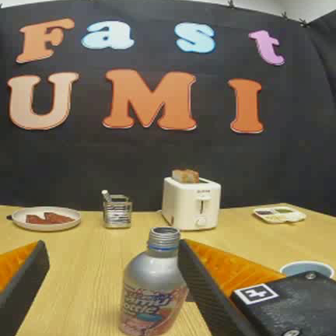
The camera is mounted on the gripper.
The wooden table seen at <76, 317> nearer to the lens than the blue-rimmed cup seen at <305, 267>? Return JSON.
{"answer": true}
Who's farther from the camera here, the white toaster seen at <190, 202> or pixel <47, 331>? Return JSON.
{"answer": "white toaster seen at <190, 202>"}
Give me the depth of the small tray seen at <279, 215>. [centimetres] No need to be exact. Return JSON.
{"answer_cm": 78}
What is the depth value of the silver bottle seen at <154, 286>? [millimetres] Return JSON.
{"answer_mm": 208}
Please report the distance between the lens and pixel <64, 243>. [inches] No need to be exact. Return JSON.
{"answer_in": 21}
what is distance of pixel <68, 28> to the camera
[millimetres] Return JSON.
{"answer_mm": 762}
